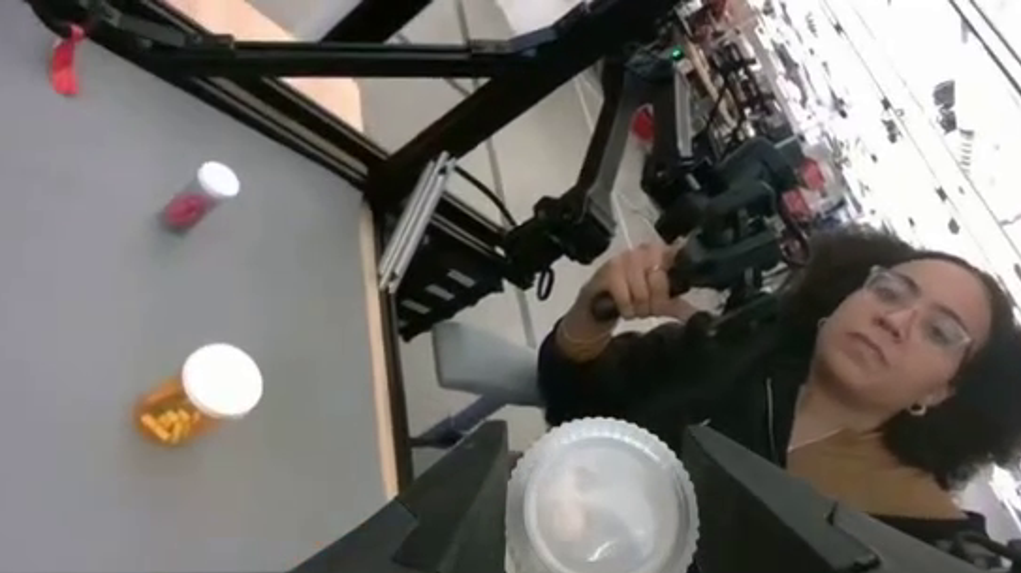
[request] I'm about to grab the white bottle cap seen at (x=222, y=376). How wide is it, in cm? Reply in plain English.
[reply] The white bottle cap seen at (x=222, y=376) is approximately 4.3 centimetres in width.
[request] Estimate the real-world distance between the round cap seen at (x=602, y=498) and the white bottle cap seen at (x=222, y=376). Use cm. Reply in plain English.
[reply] distance from the round cap seen at (x=602, y=498) to the white bottle cap seen at (x=222, y=376) is roughly 30.9 centimetres
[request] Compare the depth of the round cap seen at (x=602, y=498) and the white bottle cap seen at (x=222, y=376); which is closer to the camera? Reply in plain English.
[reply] Of the round cap seen at (x=602, y=498) and the white bottle cap seen at (x=222, y=376), nearest the camera position is the round cap.
